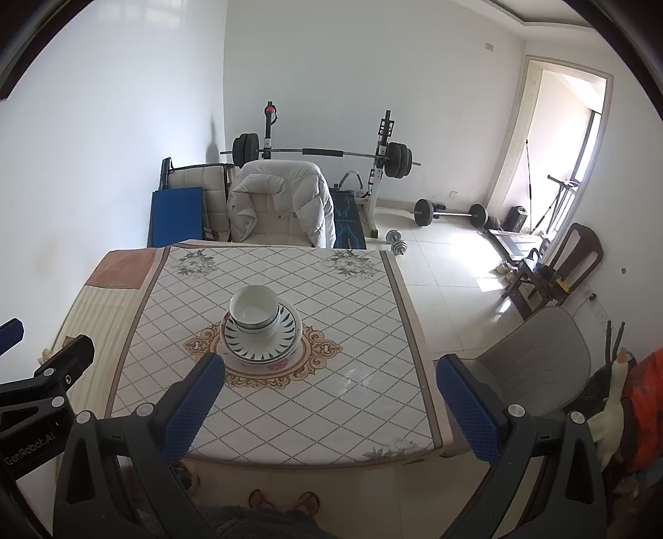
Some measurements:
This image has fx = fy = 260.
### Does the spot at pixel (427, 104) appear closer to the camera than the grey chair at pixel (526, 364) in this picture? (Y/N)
N

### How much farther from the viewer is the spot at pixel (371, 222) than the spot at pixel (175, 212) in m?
1.17

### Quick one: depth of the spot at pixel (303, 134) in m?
2.11

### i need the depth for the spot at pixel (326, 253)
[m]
0.89

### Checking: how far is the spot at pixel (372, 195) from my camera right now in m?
2.32

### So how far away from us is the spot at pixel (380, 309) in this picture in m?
0.73

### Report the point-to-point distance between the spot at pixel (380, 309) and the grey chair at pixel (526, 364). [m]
0.66

